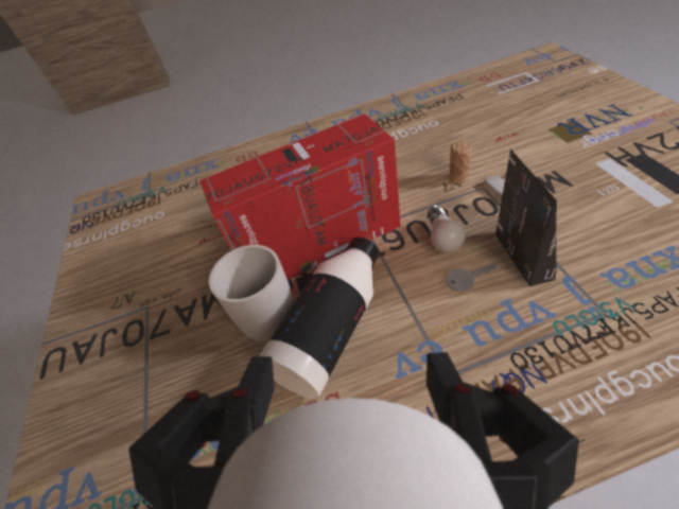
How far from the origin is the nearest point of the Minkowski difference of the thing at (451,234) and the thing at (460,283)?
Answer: 0.017 m
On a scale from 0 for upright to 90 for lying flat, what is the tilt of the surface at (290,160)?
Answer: 90 deg
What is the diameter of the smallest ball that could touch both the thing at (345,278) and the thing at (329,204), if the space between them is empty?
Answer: 0.017 m
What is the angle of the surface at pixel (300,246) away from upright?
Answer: 0 deg
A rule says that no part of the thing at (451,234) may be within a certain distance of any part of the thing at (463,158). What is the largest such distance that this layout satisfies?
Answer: 0.059 m
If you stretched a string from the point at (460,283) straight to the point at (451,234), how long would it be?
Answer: 0.045 m
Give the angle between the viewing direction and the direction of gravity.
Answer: 43 deg
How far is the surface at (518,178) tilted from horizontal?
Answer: 90 deg
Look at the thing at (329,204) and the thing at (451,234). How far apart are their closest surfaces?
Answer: 0.027 m
